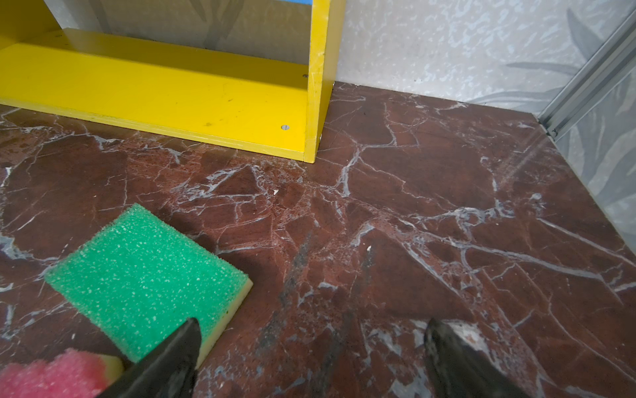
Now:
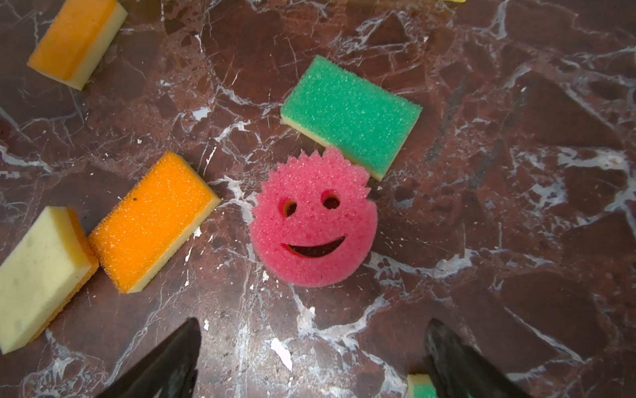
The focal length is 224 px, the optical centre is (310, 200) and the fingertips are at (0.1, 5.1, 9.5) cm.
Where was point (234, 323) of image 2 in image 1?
out of view
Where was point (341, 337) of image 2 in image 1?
out of view
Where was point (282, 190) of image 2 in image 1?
out of view
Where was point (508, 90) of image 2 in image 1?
[354, 249]
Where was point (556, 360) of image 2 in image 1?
out of view
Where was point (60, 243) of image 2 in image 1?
out of view
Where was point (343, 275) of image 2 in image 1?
out of view
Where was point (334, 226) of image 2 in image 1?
out of view
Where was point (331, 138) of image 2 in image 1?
[103, 324]
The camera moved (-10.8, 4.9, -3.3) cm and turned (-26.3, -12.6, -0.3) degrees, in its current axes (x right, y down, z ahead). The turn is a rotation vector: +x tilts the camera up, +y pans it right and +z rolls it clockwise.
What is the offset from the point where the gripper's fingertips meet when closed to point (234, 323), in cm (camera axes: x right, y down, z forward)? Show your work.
In image 1: out of view, so can't triangulate
Depth ≈ 20.4 cm
Right of the camera ≈ -6.9 cm
Down from the camera ≈ 10.5 cm
Offset = (right, down, depth) − fingertips = (-6.9, 10.5, 20.4) − (0.1, 5.1, 9.5) = (-7.0, 5.4, 10.9) cm
If I closed now, would that point be between the fingertips? no
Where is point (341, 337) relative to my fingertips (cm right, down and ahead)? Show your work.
In image 1: out of view, so can't triangulate
Depth ≈ 19.0 cm
Right of the camera ≈ 2.6 cm
Down from the camera ≈ 10.8 cm
Offset = (right, down, depth) − fingertips = (2.6, 10.8, 19.0) − (0.1, 5.1, 9.5) = (2.5, 5.7, 9.5) cm
If I closed now, would that point be between the fingertips? no
